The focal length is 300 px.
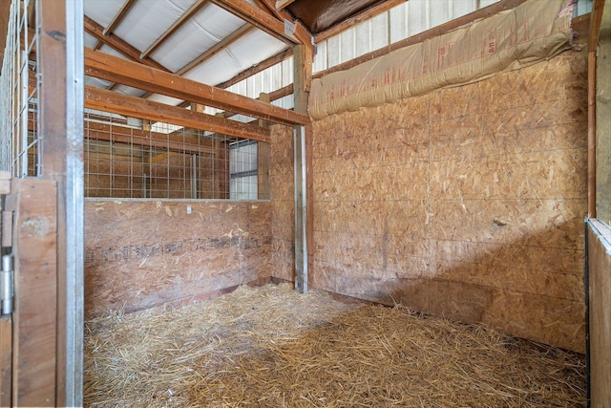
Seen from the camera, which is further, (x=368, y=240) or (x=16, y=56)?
(x=368, y=240)

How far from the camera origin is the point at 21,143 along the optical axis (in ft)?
3.53

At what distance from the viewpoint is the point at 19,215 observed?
77 cm

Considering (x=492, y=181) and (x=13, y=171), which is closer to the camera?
(x=13, y=171)

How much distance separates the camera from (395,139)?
276cm

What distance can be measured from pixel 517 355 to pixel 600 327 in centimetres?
117

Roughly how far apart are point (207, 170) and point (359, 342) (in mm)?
3873

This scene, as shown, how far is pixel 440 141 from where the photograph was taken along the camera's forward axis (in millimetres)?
2490

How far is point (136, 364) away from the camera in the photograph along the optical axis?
1.98 metres

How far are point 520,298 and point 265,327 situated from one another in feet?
6.49

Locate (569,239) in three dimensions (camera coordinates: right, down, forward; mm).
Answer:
(1716, 230, 1925)

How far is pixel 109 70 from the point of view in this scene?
5.97 feet

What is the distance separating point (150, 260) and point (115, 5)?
2.91m

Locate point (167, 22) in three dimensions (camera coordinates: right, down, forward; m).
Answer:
(-1.67, -2.19, 3.58)

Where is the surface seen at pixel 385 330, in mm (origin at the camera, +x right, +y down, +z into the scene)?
(652, 1031, 2422)

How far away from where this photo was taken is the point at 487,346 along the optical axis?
6.88 ft

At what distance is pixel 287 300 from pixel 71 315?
2536 mm

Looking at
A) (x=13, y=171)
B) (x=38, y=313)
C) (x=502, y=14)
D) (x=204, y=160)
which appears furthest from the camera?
(x=204, y=160)

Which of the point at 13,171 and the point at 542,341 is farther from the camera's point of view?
the point at 542,341

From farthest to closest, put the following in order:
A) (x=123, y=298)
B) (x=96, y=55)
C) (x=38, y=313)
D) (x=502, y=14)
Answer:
(x=123, y=298) → (x=502, y=14) → (x=96, y=55) → (x=38, y=313)

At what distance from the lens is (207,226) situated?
333 centimetres

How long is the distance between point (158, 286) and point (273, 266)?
1422 millimetres

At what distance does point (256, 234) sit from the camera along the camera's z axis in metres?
3.80
